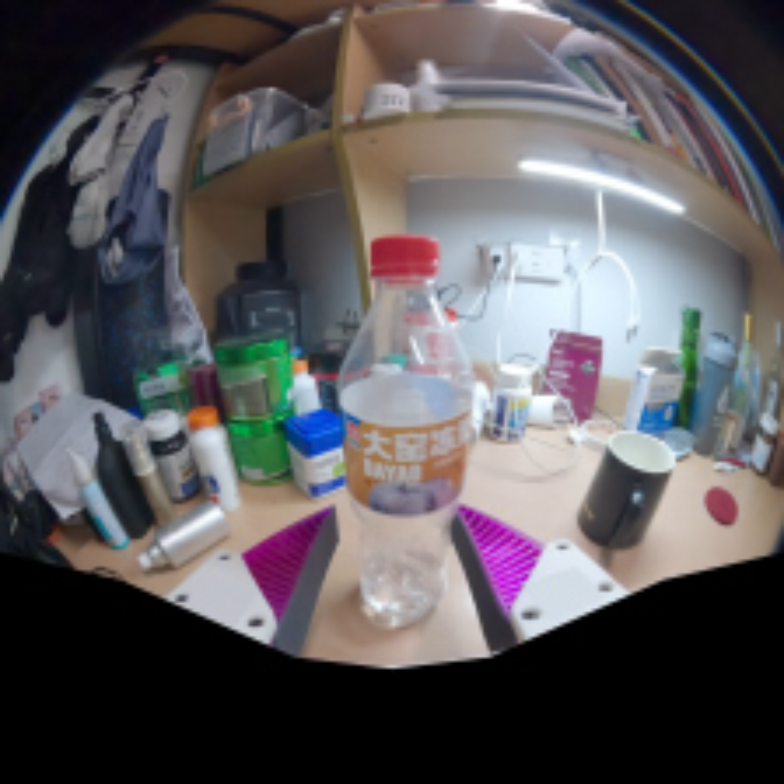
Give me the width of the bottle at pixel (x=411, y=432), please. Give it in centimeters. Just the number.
5
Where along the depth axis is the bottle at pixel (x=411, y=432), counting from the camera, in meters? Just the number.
0.11
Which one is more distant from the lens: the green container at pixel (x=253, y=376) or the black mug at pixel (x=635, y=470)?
green container
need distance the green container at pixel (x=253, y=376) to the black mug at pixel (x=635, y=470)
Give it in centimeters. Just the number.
39
